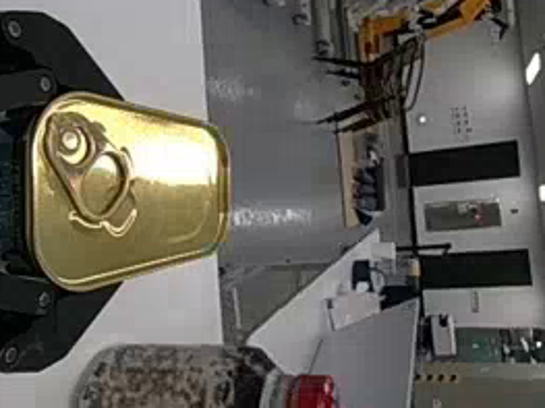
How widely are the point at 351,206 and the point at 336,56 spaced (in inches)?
61.41

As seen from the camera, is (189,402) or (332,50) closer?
(189,402)

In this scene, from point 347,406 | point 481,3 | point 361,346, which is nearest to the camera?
point 347,406

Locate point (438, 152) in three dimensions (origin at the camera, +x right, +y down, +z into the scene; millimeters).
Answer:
(3503, -1096, 9187)

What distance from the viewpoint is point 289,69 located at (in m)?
3.49

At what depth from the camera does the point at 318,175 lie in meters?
3.90

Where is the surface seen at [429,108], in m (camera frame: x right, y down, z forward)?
(3.329, -2.018, 9.176)

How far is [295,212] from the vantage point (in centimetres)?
335.3

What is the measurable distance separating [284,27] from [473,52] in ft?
22.45

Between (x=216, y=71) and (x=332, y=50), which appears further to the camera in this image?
(x=332, y=50)

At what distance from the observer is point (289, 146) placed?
3.36 m

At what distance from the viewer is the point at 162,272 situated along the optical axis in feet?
1.09

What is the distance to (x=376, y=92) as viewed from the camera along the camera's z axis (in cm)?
359.6

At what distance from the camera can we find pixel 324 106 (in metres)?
4.26

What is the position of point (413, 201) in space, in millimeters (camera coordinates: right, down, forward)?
(3050, -46, 9484)

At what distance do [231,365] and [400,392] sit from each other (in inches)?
21.95

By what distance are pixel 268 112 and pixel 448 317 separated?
7.33m

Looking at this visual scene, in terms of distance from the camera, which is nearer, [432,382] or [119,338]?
[119,338]

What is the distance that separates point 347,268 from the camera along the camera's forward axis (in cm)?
125.1

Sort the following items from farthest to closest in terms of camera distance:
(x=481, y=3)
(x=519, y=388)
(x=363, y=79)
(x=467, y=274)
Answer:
(x=467, y=274) > (x=519, y=388) > (x=481, y=3) > (x=363, y=79)

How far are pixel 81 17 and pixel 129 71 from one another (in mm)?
47

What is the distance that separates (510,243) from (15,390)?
999.7cm

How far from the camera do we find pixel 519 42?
8413 millimetres
